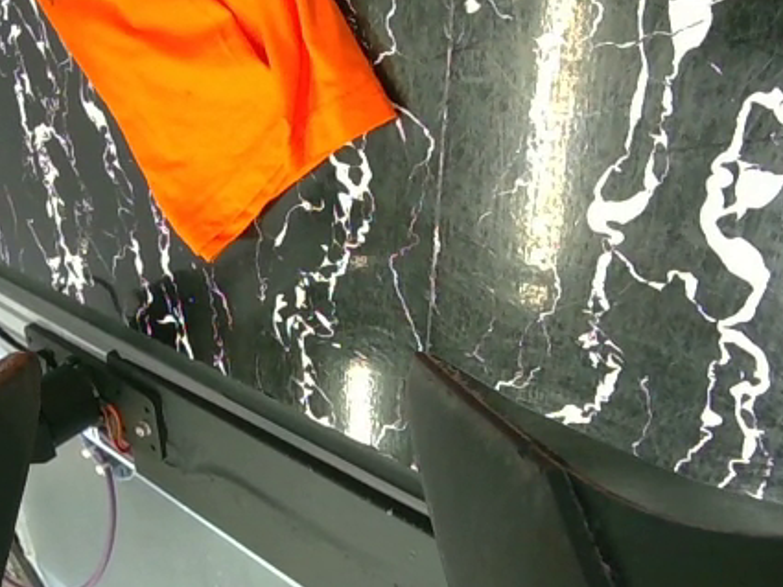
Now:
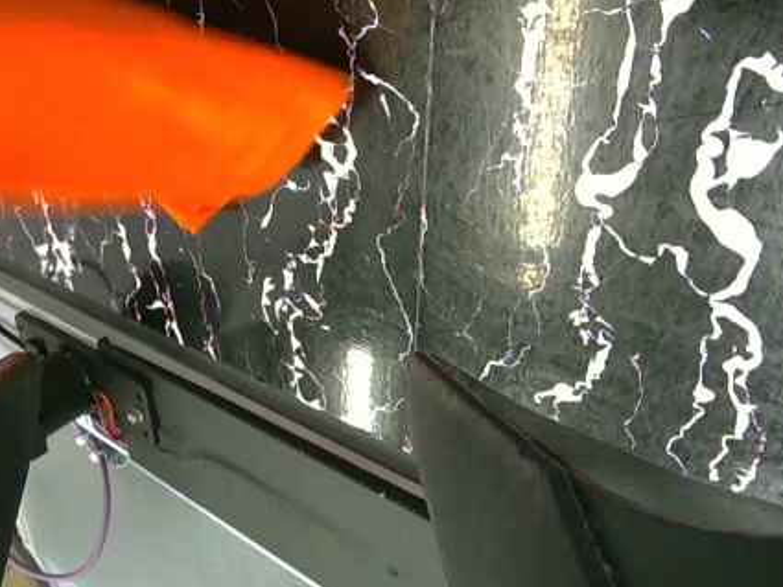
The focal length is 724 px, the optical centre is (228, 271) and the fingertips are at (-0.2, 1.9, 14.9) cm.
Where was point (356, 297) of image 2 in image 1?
[367, 316]
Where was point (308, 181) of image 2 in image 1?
[322, 201]
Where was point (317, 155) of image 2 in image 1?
[332, 176]
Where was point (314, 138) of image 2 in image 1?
[329, 160]
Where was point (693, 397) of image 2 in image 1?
[701, 421]
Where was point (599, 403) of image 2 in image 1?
[608, 425]
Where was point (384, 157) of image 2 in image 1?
[398, 179]
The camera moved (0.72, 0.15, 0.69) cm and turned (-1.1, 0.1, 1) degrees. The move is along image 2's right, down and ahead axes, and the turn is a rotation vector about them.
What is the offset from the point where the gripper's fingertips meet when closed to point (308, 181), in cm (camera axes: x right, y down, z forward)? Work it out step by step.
Match in image 1: (322, 201)
Lens distortion: small, but there's too little parallax to triangulate reliably
Estimated depth ≈ 38.4 cm
Right of the camera = (x - centre x) · depth / focal length = (308 - 228) · 38.4 / 724 = 4.2 cm
Down from the camera = (y - centre y) · depth / focal length = (181 - 271) · 38.4 / 724 = -4.8 cm
From the fingertips = (right, down, depth) - fingertips = (4.2, -4.8, 38.4) - (-0.2, 1.9, 14.9) = (4.4, -6.7, 23.5) cm
Is that point where the fingertips would close? no
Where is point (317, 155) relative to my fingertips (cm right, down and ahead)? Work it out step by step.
Match in image 1: (332, 176)
Lens distortion: small
With the camera's turn undone = (332, 176) rotated by (1.1, -0.1, -1) degrees = (329, 160)
Parallax in x = 329 - 317 = 12 px
Pixels from centre = 329 - 228 = 101 px
Depth = (focal length · move right - pixels from centre · move ahead) / parallax = (724 · 0.72 - 101 · 0.69) / 12 = (521.28 - 69.69) / 12 = 451.59 / 12 = 37.6 cm
Right of the camera = (x - centre x) · depth / focal length = (317 - 228) · 37.6 / 724 = 4.6 cm
Down from the camera = (y - centre y) · depth / focal length = (155 - 271) · 37.6 / 724 = -6.0 cm
From the fingertips = (right, down, depth) - fingertips = (4.6, -6.0, 37.6) - (-0.2, 1.9, 14.9) = (4.8, -7.9, 22.7) cm
Is that point where the fingertips would close? no
